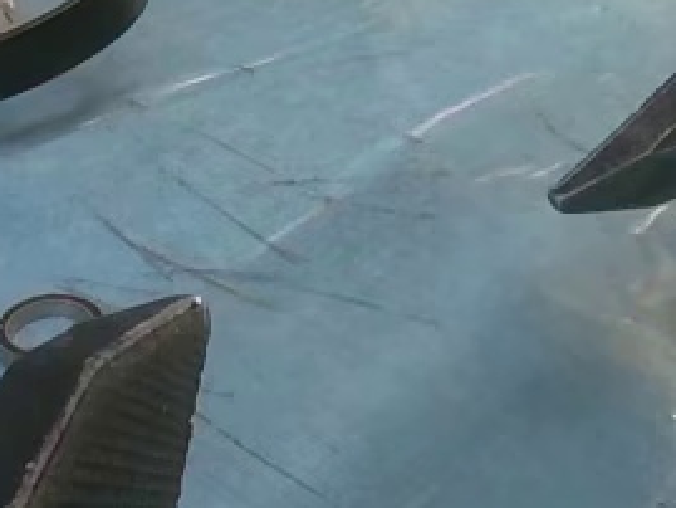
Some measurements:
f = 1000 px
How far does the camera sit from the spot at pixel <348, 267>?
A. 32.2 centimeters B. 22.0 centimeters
B
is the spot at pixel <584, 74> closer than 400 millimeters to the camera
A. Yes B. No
A
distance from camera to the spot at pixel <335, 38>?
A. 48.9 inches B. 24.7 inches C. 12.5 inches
C
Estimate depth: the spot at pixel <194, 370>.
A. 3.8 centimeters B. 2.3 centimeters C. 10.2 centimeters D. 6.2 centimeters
C
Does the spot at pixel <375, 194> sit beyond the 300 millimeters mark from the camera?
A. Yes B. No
B
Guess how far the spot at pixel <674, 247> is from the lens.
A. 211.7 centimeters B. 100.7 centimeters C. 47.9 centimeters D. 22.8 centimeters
D
